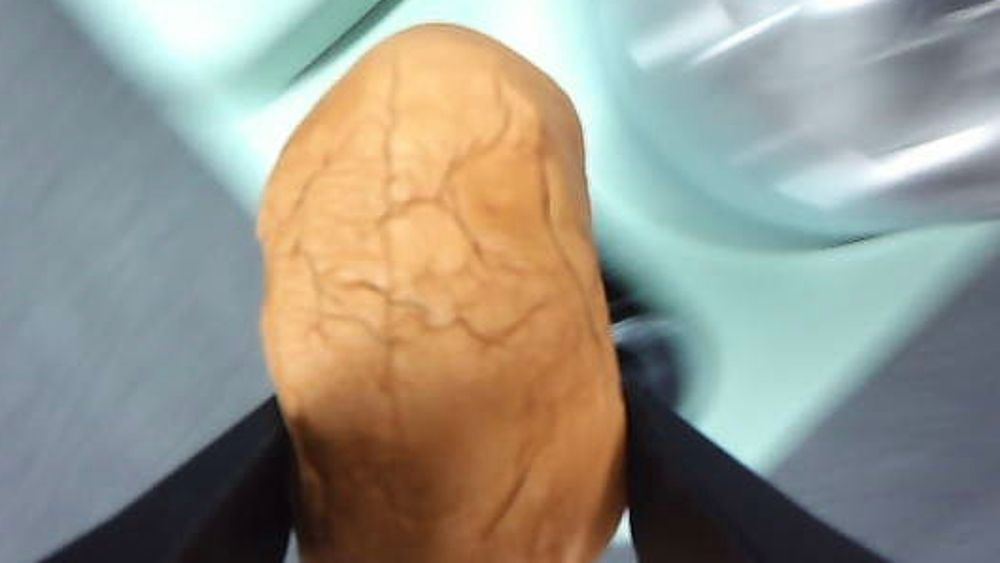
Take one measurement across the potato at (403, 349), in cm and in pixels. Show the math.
True size ≈ 4.6 cm
Edge pixels: (270, 370), (607, 318)
Size in pixels = √((607 − 270)² + (370 − 318)²) = 341 px
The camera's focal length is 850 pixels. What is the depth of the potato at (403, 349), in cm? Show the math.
Depth = focal length × true size / size in pixels = 850 × 4.6 / 341 = 11.5 cm
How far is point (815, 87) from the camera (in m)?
0.18
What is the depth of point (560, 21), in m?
0.27
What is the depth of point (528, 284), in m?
0.11
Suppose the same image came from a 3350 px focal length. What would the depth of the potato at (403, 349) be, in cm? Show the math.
Depth = focal length × true size / size in pixels = 3350 × 4.6 / 341 = 45.2 cm
